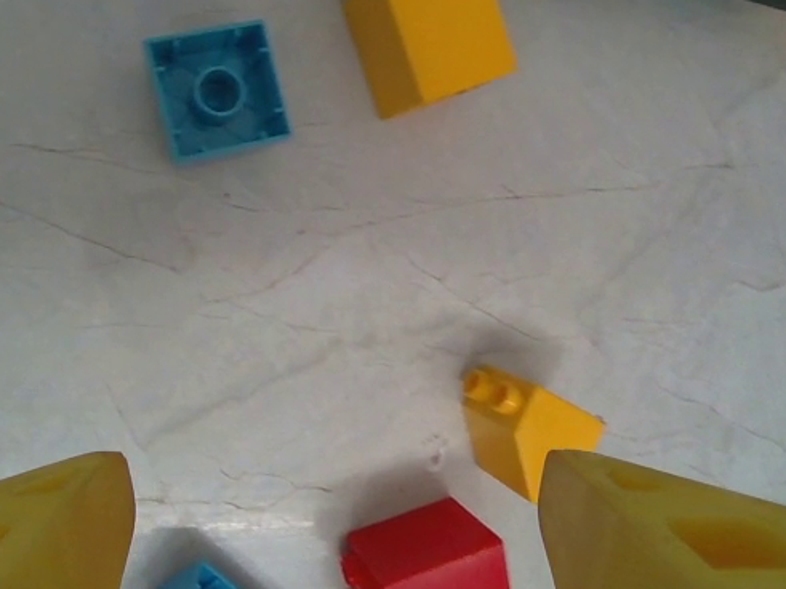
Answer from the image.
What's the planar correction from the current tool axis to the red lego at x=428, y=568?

Right 27 mm, then down 85 mm.

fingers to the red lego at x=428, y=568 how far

About 102 mm.

